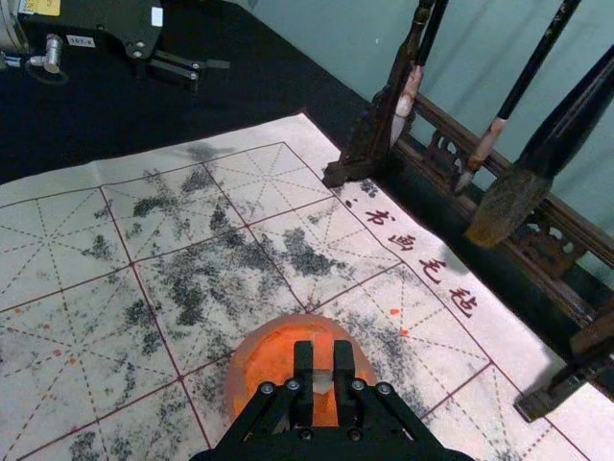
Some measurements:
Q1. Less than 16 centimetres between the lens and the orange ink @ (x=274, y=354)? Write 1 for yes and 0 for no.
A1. 0

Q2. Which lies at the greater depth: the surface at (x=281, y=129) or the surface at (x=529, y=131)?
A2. surface at (x=281, y=129)

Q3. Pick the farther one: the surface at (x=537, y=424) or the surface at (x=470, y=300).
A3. surface at (x=470, y=300)

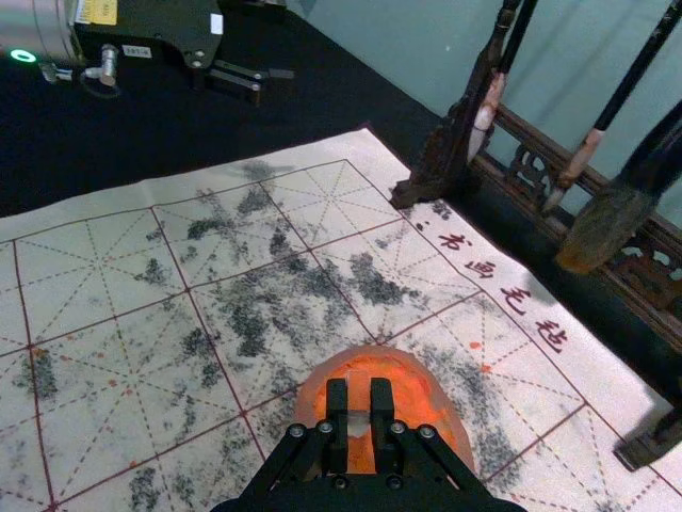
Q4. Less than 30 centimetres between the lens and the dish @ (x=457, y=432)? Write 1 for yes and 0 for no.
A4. 1

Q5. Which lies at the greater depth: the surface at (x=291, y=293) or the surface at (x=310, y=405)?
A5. surface at (x=291, y=293)

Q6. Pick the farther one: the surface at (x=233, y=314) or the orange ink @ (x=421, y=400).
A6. surface at (x=233, y=314)

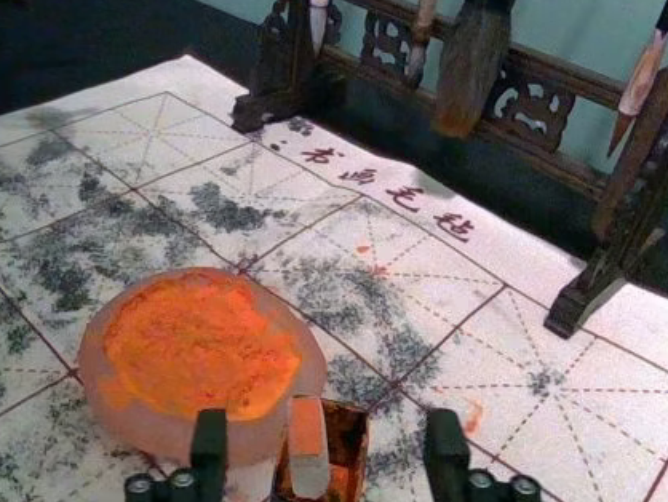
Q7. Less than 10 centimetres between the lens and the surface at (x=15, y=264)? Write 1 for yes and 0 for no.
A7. 0

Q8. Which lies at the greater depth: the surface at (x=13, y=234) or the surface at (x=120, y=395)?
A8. surface at (x=13, y=234)

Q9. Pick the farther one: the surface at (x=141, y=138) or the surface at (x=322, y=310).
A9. surface at (x=141, y=138)

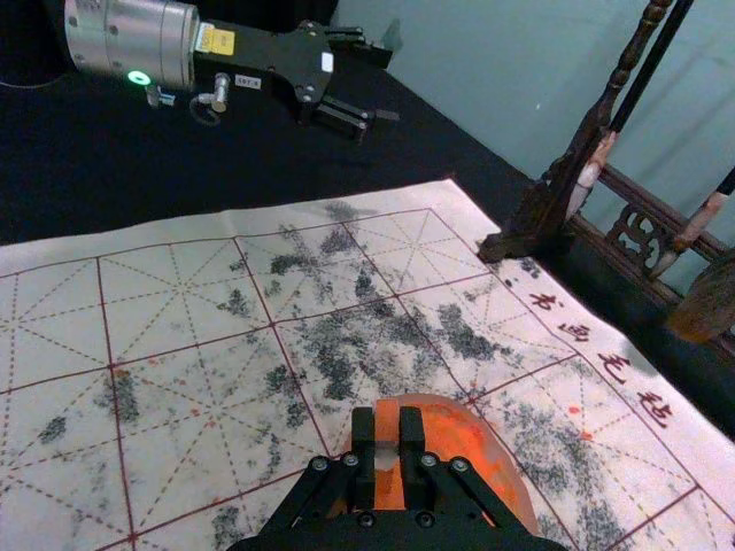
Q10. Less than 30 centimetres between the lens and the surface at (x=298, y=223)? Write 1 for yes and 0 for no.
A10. 0

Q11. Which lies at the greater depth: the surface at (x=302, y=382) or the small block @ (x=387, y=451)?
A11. surface at (x=302, y=382)

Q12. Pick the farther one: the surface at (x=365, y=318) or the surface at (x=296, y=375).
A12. surface at (x=365, y=318)

